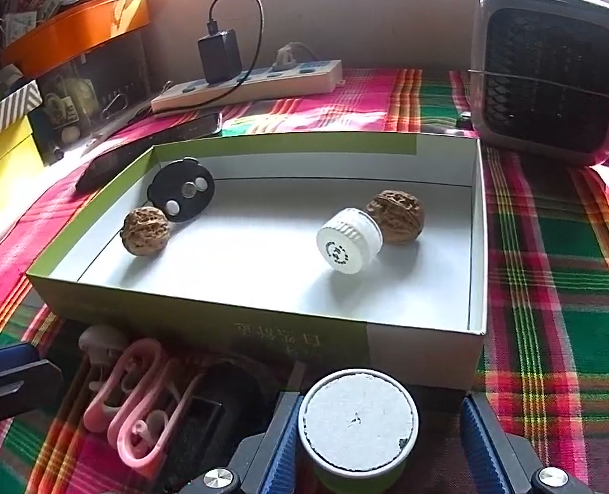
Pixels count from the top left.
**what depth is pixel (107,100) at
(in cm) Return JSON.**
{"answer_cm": 57.6}

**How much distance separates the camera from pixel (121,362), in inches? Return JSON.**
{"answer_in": 6.0}

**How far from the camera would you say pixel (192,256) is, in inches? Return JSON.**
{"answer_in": 8.9}

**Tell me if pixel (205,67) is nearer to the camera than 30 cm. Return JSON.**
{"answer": false}

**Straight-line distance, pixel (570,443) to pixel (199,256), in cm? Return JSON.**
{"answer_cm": 20.7}

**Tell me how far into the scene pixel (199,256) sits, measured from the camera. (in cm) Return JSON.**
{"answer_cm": 22.4}

